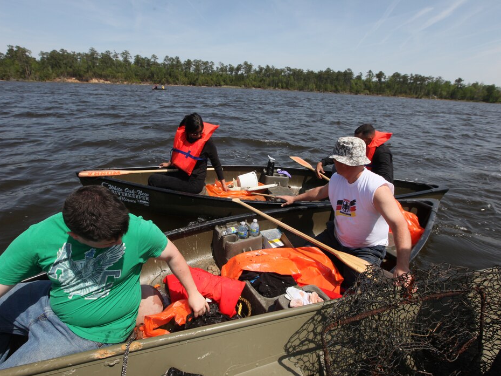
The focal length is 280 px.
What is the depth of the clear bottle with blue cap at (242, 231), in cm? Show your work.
Edge pixels: (243, 221), (243, 239)
Real span ≈ 23.2 cm
Span in the image = 239 − 221 = 18 px
Distance = focal length × real span ÷ span in the image = 280 × 23.2 ÷ 18 = 360.9 cm
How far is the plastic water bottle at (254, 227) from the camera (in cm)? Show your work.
Edge pixels: (254, 218), (254, 236)
Real span ≈ 23.9 cm
Span in the image = 236 − 218 = 18 px
Distance = focal length × real span ÷ span in the image = 280 × 23.9 ÷ 18 = 371.8 cm
